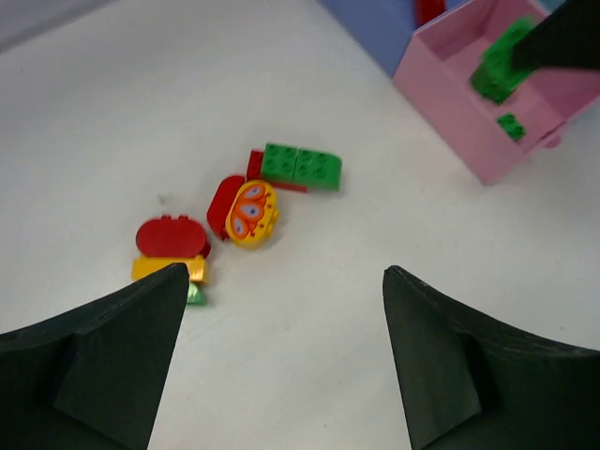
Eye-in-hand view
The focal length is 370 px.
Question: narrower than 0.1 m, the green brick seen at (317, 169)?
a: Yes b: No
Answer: a

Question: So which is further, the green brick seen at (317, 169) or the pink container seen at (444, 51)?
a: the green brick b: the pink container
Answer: b

